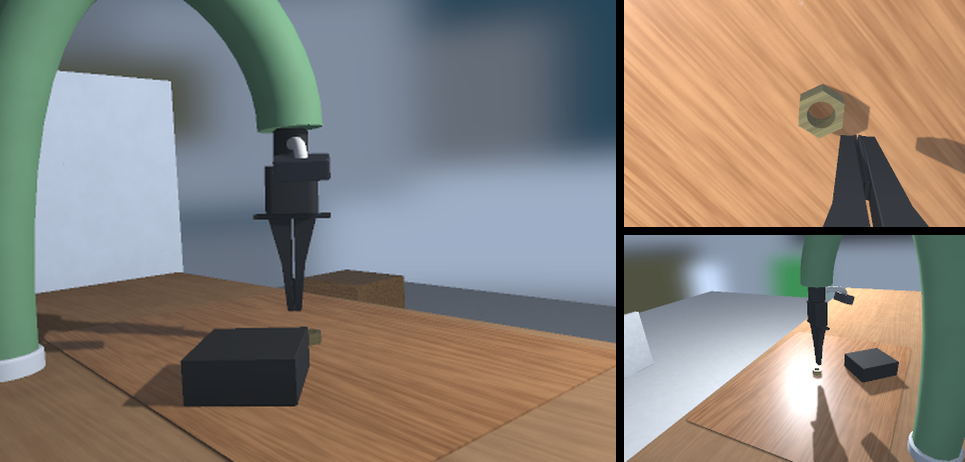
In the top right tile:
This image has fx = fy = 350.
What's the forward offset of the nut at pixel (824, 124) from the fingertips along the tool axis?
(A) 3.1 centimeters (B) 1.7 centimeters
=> (A)
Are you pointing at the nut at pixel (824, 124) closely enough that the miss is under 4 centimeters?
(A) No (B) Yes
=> (B)
